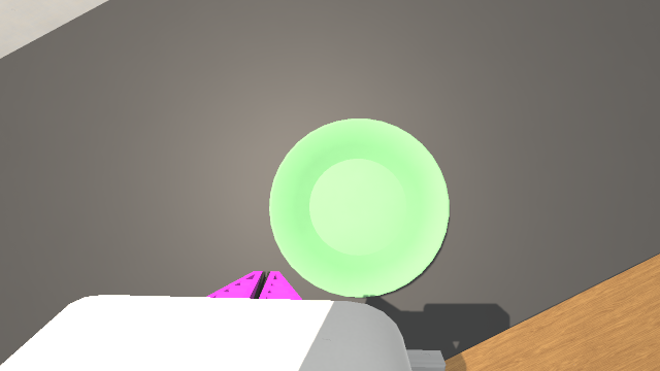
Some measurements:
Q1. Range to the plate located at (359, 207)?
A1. 15 in

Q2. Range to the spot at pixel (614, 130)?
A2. 15 in

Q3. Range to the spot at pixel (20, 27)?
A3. 22 in

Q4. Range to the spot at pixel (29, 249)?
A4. 17 in

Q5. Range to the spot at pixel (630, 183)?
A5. 15 in

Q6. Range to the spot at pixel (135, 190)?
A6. 17 in

